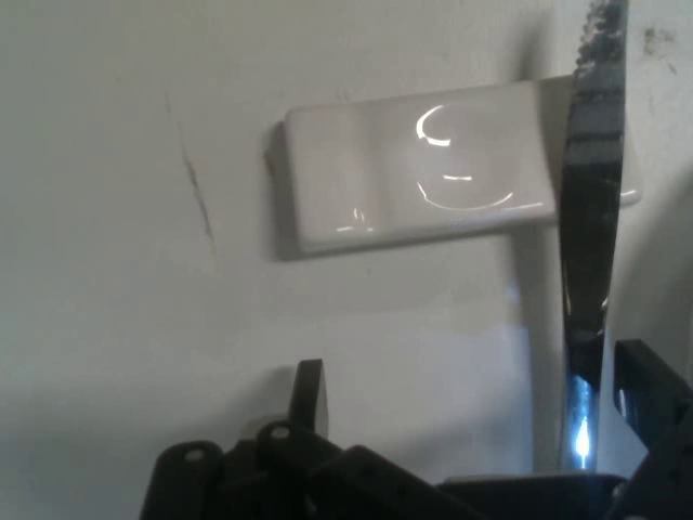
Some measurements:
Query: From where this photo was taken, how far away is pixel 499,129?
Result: Depth: 0.196 meters.
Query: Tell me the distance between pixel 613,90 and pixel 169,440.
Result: 0.171 meters or so.
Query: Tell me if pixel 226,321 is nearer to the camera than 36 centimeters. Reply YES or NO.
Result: YES
